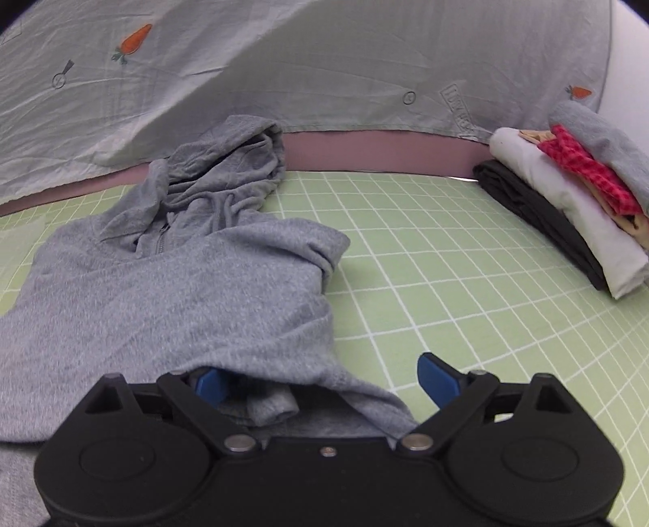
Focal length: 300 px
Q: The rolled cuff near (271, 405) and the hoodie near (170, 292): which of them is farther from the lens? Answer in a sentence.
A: The hoodie is farther.
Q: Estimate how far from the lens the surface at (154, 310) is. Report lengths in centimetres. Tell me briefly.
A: 17.2 centimeters from the camera.
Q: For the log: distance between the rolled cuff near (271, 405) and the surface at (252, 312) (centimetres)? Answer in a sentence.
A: I get 6.3 centimeters.
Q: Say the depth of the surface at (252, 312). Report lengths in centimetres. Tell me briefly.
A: 17.5 centimeters, roughly.
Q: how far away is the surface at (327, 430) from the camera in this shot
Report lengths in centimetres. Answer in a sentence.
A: The depth is 15.5 centimeters.
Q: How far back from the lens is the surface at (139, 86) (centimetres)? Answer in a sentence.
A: I'd estimate 29.4 centimeters.
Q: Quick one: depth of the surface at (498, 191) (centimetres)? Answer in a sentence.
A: It's 46.8 centimeters away.
